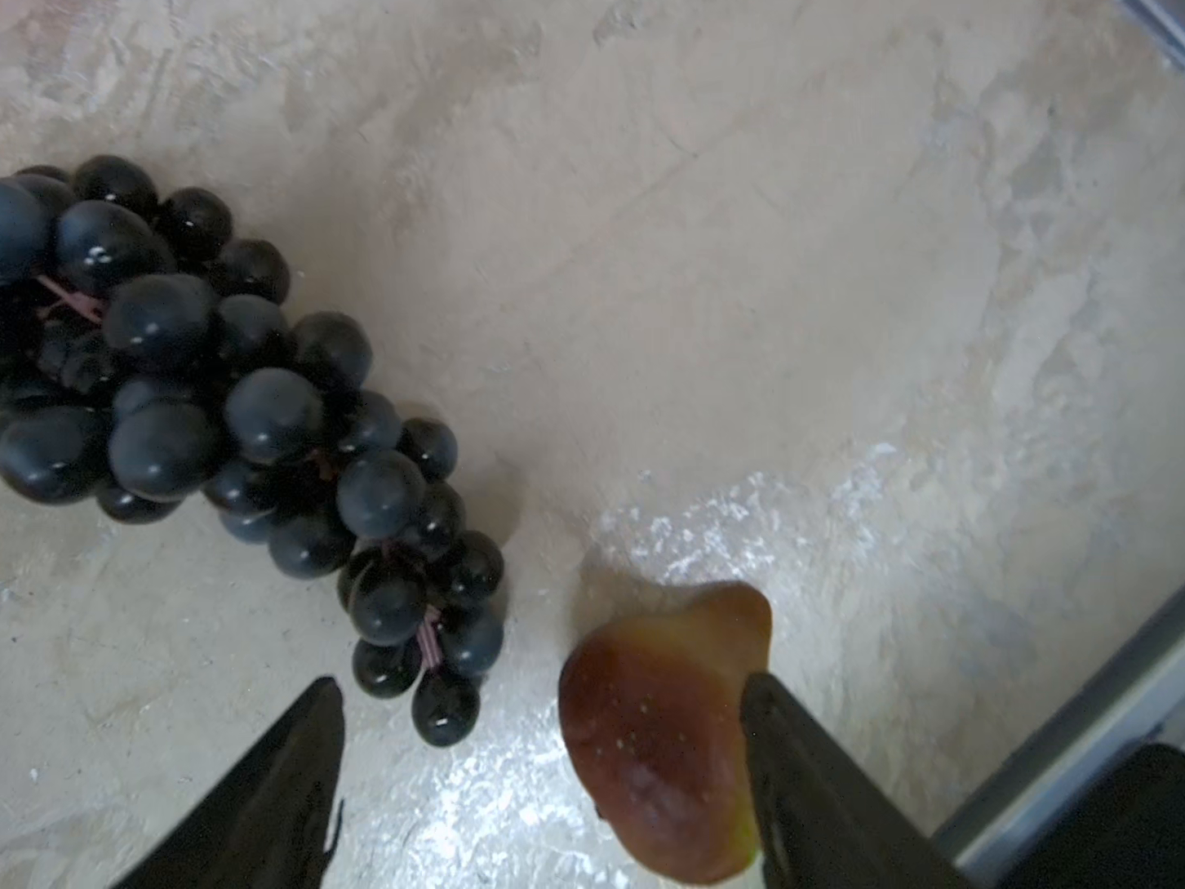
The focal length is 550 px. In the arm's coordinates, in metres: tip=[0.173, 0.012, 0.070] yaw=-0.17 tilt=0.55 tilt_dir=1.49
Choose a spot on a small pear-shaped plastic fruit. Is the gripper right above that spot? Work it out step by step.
Small pear-shaped plastic fruit: at (656, 673)
Where the gripper would land: (545, 601)
Offset right in the picture ≈ 0.026 m
Offset up in the picture ≈ -0.004 m
Picture right, in the arm's axes = (cos(yaw), sin(yaw)) = (cos(-0.17), sin(-0.17)) = (0.986, -0.169)
Picture up, in the arm's axes = (-sin(yaw), cos(yaw)) = (0.169, 0.986)
Move = offset right × picture right + offset up × picture up = 0.026 × (0.986, -0.169) + (-0.004) × (0.169, 0.986) = (0.025, -0.008) m
New position = tip + move = (0.173, 0.012) + (0.025, -0.008) = (0.198, 0.004) m
Distance to move = √(0.025² + (-0.008)²) = 0.026 m
Lined up (within 0.02 m)? 0.026 ≥ 0.02, so no
